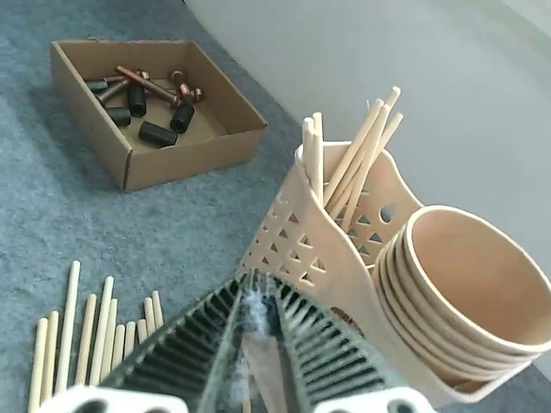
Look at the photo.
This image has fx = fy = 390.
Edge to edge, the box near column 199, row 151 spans 6.3 in.
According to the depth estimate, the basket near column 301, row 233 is 8.4 in from the camera.
